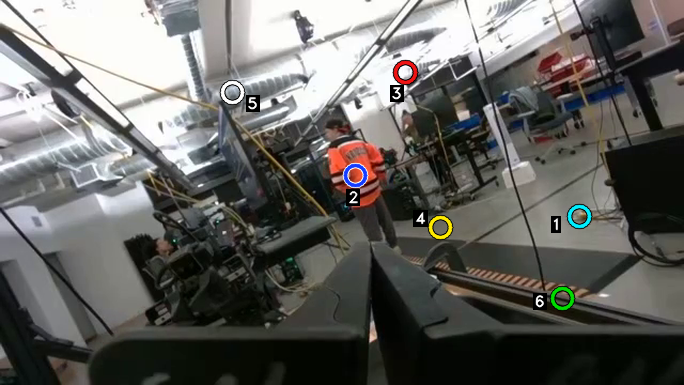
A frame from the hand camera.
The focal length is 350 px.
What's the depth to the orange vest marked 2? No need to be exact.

3.4m.

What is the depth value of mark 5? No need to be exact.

About 4.1m.

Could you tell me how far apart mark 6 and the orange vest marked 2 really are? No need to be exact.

Close to 3.0m.

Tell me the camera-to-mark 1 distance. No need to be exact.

2.6m or so.

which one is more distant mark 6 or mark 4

Mark 4 is further away.

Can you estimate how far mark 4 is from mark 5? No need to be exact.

It's about 2.9m.

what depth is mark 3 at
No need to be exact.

Mark 3 sits about 5.1m away.

